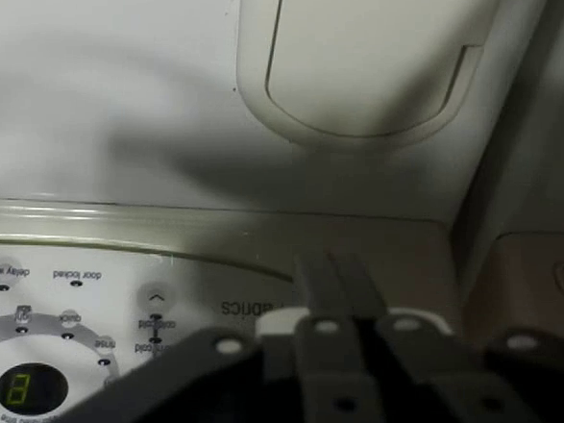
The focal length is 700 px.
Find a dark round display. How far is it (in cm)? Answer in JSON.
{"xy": [32, 389], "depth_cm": 34.6}
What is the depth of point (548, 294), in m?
0.413
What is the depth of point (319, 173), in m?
0.395
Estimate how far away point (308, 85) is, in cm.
34.9
